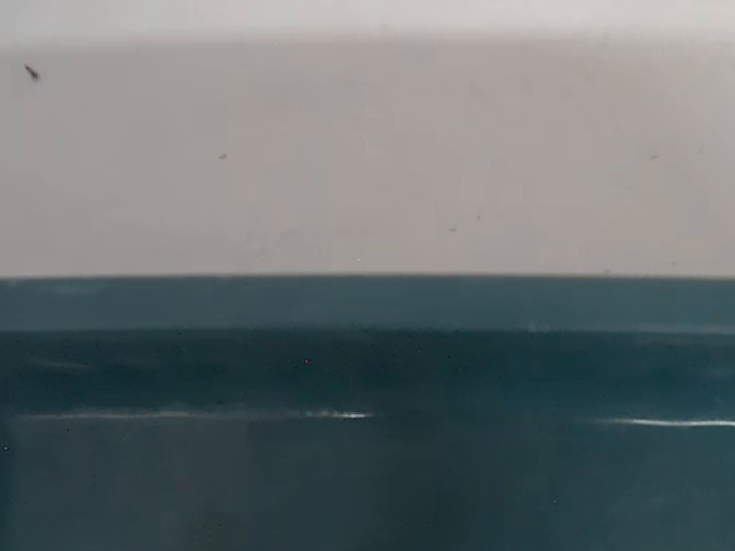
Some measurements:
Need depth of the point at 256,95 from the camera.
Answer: 15.3 cm
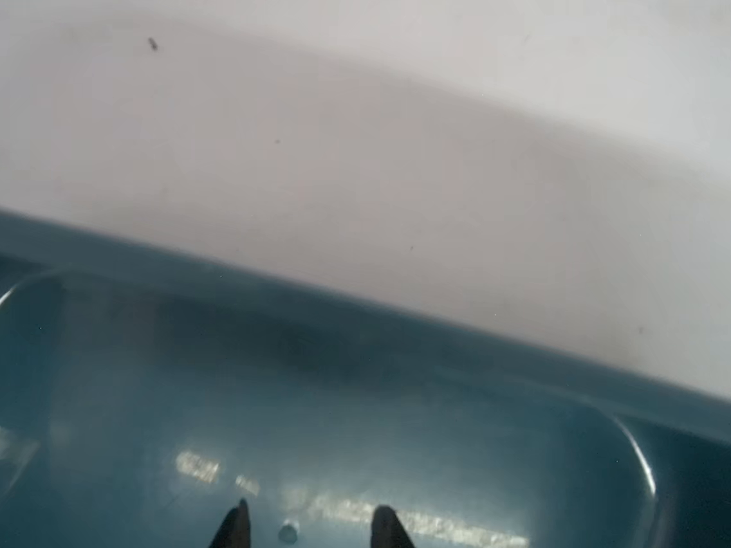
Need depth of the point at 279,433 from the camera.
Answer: 13.1 cm
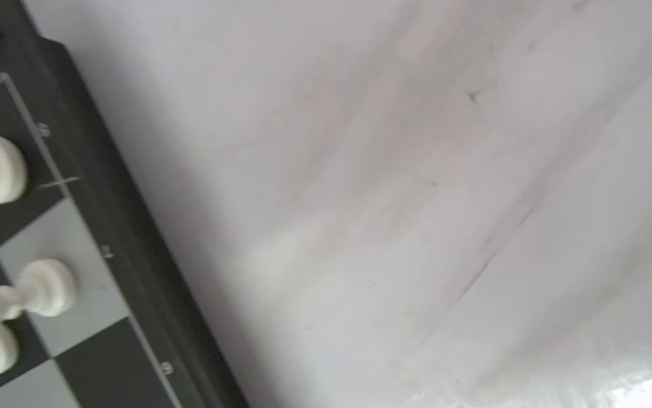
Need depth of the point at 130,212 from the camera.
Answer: 12.8 cm
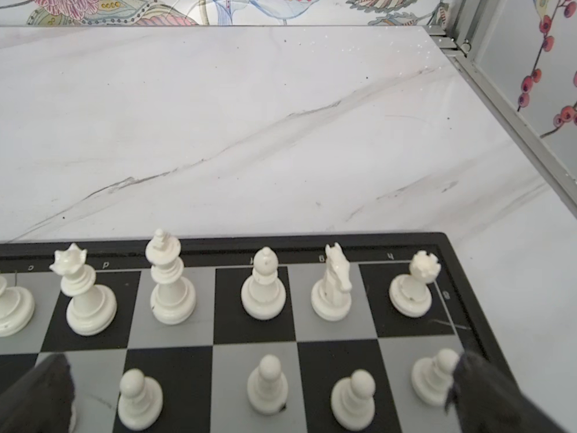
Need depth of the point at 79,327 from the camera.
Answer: 16.6 cm
